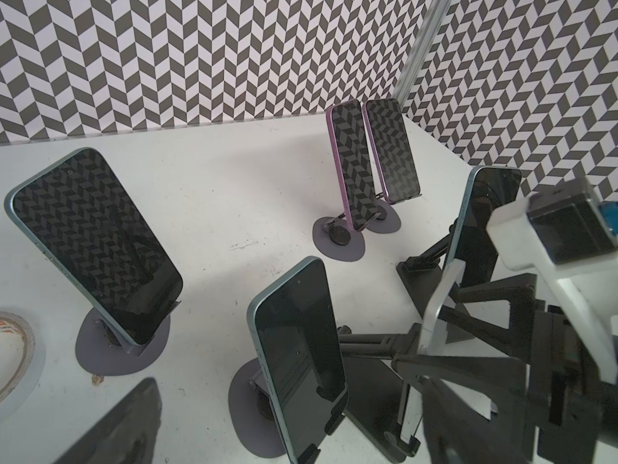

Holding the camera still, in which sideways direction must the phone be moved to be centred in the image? Right.
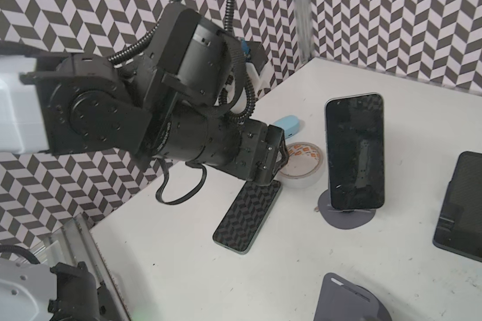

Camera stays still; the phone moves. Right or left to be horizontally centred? Left.
